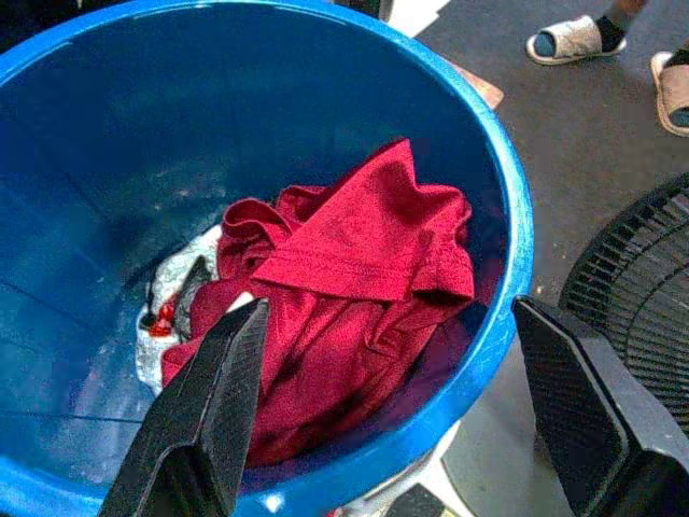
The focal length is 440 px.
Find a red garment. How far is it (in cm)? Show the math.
Pixel: (355, 292)
Opposite edges: (228, 208), (405, 378)
Size in pixels = sqrt((405 - 228)**2 + (378 - 208)**2) = 245 px
Physical size ~ 15.5 cm
Distance from the camera = focal length * physical size / size in pixels = 440 * 15.5 / 245 = 27.8 cm
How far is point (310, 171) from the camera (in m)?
0.405
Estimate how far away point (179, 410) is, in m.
0.073
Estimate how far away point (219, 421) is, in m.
0.076
